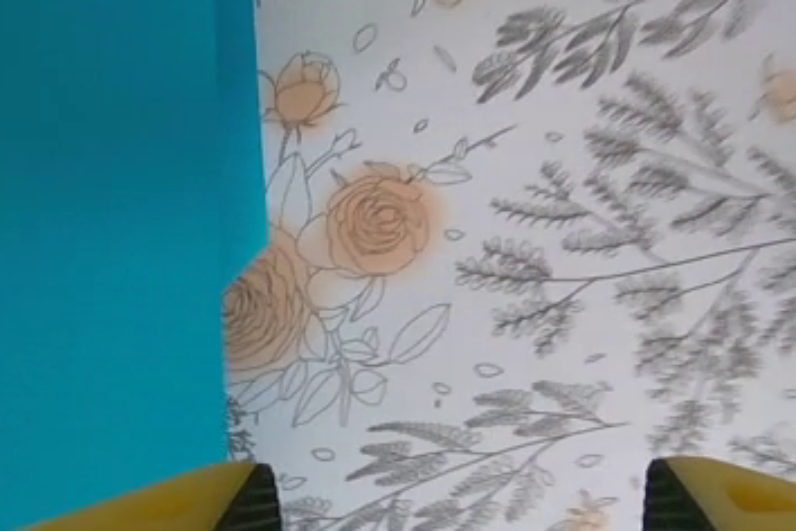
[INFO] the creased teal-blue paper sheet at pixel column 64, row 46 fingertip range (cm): 15
